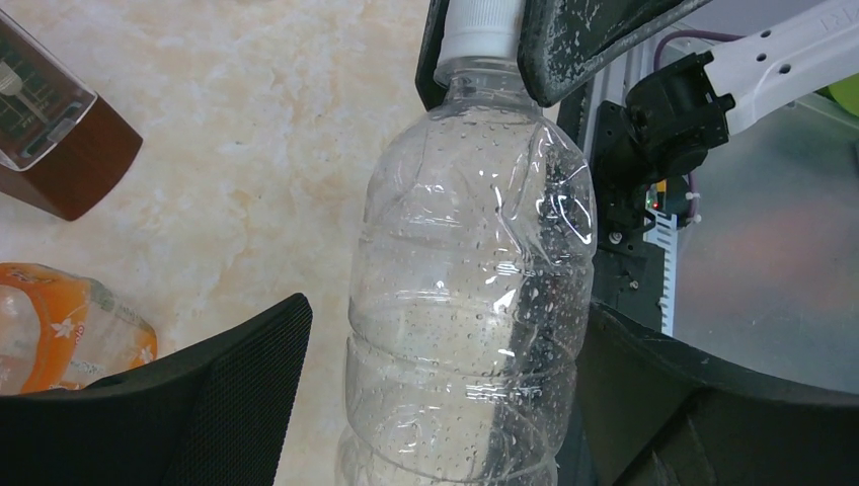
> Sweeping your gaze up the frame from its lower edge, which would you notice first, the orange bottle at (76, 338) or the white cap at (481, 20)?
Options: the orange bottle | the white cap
the orange bottle
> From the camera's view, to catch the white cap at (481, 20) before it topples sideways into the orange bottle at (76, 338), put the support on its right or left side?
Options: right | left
left
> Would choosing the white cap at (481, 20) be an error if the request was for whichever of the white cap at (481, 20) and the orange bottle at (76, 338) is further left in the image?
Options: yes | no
yes
